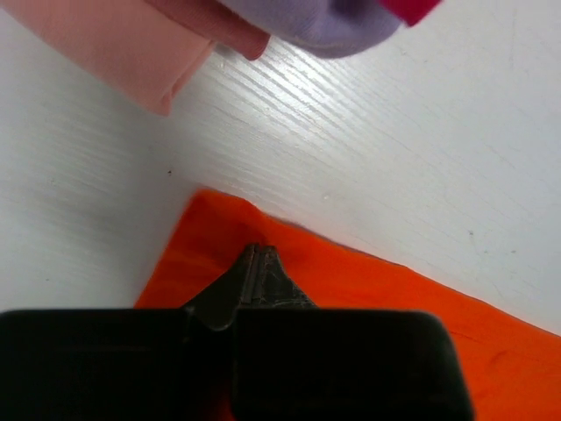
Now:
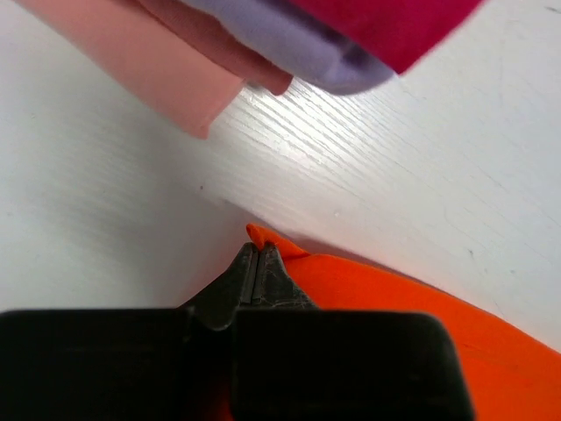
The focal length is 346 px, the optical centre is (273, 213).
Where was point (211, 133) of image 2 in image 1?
[176, 110]
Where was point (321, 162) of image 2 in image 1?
[307, 139]
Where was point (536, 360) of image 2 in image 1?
[531, 339]
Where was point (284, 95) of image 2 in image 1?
[262, 60]
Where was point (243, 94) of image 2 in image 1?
[213, 60]
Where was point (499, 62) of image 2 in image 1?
[511, 17]
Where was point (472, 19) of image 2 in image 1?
out of view
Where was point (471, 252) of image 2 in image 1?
[471, 233]
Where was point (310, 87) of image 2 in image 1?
[293, 49]
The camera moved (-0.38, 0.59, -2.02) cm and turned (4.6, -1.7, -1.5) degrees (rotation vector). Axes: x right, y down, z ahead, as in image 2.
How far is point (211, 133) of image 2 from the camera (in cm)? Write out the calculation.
In image 1: (176, 110)
Lens distortion: small
With the camera's turn undone = (176, 110) rotated by (-4.6, 1.7, 1.5) degrees = (191, 138)
Parallax in x = 191 - 211 = -20 px
Pixels from centre = 191 - 273 = -82 px
Depth = (focal length * move right - pixels from centre * move ahead) / parallax = (346 * (-0.38) - (-82) * (-2.02)) / (-20) = (-131.48 - 165.64) / (-20) = -297.12 / (-20) = 14.9 cm
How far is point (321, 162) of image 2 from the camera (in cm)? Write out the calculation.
In image 1: (307, 139)
Lens distortion: small
With the camera's turn undone = (307, 139) rotated by (-4.6, 1.7, 1.5) degrees = (318, 168)
Parallax in y = 168 - 162 = 6 px, too small to triangulate
Estimated depth ~ 16.9 cm
